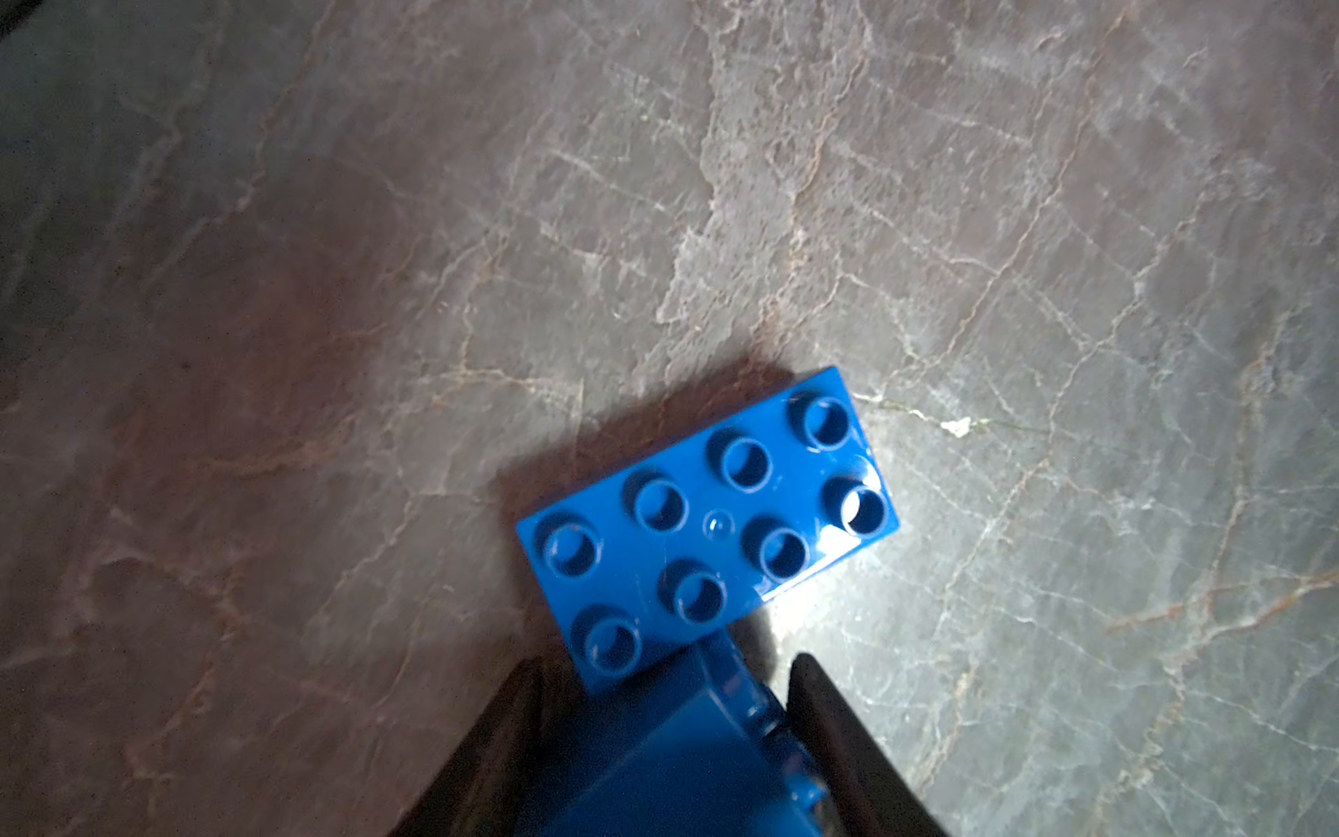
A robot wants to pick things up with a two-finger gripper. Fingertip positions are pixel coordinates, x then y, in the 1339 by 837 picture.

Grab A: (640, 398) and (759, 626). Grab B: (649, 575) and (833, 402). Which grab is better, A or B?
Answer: A

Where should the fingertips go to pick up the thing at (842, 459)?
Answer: [[646, 381], [758, 647]]

